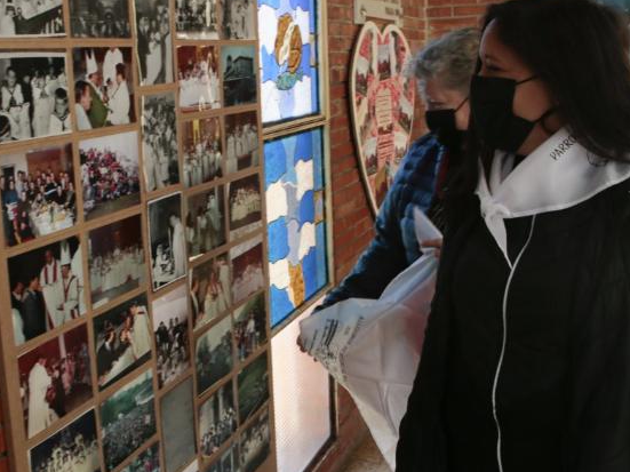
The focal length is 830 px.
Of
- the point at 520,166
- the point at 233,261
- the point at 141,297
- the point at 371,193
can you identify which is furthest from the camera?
the point at 371,193

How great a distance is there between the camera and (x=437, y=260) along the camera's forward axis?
7.10 feet

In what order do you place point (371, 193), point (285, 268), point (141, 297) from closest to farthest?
1. point (141, 297)
2. point (285, 268)
3. point (371, 193)

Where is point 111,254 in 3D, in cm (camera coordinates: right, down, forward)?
(-47, 4, 188)

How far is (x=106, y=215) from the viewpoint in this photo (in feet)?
6.07

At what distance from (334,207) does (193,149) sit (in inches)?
58.7

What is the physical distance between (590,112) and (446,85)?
0.81 m

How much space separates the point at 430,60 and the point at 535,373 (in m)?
1.09

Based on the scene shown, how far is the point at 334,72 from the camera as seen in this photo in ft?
11.9

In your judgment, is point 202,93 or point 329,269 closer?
point 202,93

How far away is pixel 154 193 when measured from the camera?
6.74 ft

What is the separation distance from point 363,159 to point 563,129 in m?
2.28

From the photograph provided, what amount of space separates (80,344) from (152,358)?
0.32 m

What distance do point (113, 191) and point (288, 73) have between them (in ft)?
4.97

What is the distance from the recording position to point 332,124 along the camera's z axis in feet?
11.9

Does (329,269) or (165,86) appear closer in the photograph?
(165,86)

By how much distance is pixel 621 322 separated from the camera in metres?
1.54

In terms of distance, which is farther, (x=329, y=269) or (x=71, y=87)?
(x=329, y=269)

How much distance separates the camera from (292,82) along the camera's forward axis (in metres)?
3.28

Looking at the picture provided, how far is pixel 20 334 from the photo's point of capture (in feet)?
5.29

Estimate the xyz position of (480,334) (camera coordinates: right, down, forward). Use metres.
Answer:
(0.32, 0.19, 1.70)

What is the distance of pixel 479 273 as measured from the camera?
170 centimetres

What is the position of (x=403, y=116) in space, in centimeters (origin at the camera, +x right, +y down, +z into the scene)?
(47, -64, 453)
